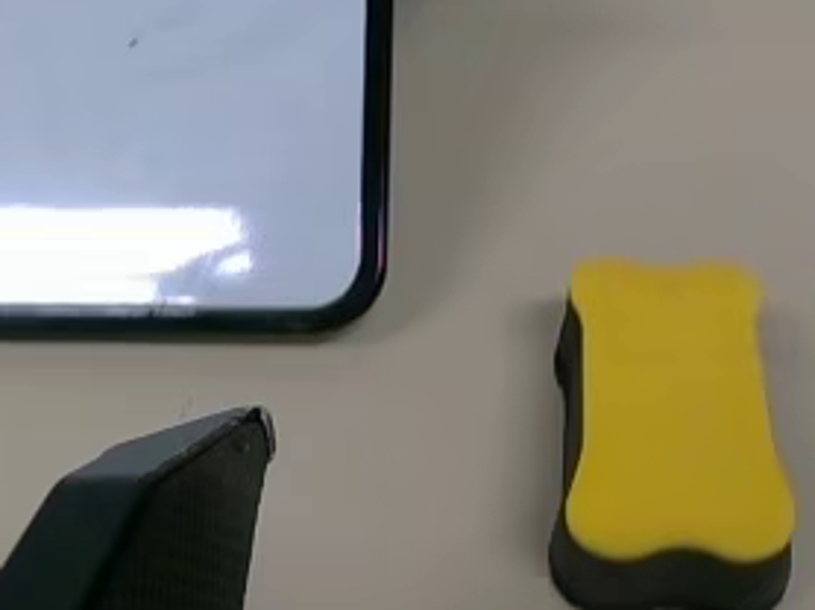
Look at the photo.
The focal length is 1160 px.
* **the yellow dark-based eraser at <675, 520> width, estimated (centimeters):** 3.4
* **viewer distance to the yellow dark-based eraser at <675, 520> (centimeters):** 18.0
